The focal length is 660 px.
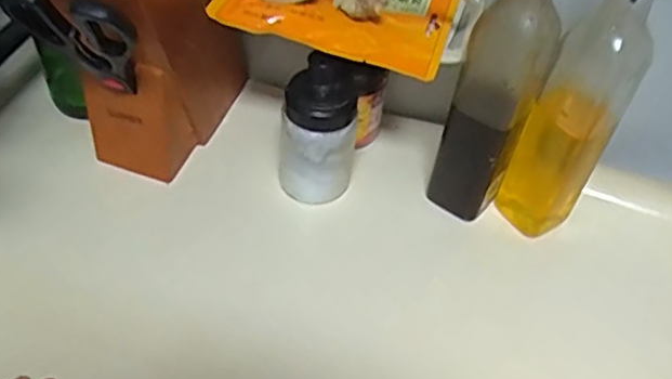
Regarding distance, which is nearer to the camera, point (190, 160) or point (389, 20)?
point (389, 20)

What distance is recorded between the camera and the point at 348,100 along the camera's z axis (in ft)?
1.752

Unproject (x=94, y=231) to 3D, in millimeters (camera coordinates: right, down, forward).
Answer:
(-207, 36, 569)

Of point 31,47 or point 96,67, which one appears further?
point 31,47

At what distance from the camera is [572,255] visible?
1.897 ft

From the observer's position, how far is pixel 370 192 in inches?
23.70

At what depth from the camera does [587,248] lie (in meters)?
0.584

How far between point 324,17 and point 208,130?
0.582 ft

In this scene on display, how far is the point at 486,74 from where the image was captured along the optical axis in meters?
0.488

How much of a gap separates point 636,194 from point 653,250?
0.070m

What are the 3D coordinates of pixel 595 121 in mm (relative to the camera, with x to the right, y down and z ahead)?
(191, -50, 486)

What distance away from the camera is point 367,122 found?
24.24 inches

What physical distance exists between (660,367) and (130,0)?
0.469 m

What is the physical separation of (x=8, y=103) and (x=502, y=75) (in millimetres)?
458

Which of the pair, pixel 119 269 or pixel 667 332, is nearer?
pixel 667 332

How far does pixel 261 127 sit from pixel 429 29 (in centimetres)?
21.6

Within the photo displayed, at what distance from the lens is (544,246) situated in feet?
1.913

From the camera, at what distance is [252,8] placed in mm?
514

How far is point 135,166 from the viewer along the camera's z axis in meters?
0.587

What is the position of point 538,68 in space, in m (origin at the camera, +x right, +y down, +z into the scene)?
(0.148, -0.088, 0.485)

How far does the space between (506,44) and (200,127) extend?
0.937 ft
